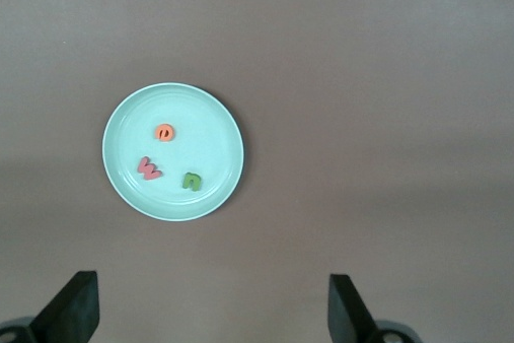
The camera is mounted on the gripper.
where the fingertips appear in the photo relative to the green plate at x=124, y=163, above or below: Below.
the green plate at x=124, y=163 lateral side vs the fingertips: Left.
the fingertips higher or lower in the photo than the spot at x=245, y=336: Higher.
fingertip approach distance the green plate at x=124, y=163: 40.5 cm.
